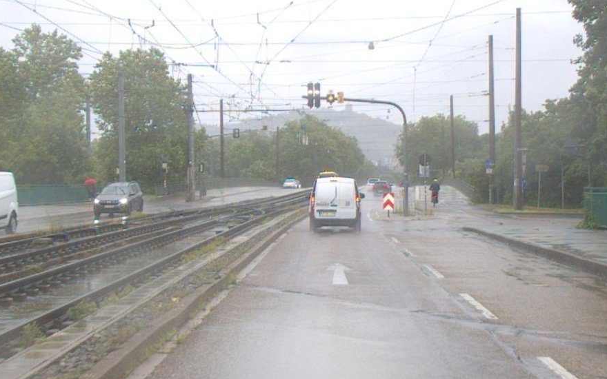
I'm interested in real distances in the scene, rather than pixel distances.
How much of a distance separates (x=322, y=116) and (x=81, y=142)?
3053 centimetres

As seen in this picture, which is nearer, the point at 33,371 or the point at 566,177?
the point at 33,371

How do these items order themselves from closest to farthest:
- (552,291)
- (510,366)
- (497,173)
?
(510,366)
(552,291)
(497,173)

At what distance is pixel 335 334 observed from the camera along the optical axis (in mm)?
11413

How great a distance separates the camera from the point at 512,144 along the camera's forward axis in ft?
243

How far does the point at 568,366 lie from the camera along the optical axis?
31.4 feet

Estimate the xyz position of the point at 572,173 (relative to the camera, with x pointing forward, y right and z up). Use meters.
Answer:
(69.27, 16.96, 0.95)

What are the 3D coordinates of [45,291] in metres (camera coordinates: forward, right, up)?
(17.19, -3.91, -1.48)

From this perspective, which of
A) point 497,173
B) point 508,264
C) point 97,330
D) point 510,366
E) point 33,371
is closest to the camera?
point 33,371

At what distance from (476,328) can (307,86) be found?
4218 centimetres

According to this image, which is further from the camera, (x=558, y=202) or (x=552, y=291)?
(x=558, y=202)

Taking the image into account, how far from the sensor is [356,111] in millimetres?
52026

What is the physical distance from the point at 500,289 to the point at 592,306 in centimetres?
258

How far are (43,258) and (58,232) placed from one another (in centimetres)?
1072

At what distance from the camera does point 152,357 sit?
32.8ft

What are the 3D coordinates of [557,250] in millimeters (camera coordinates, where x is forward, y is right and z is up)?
(24620, 5674, -1302)

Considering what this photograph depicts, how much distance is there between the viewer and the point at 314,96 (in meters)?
53.8

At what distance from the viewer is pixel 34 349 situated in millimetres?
9799

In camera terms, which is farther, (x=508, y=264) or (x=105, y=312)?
(x=508, y=264)

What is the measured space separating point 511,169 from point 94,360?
226ft

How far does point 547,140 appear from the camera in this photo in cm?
7228

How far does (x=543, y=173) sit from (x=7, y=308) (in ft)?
203

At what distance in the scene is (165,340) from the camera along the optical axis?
1090cm
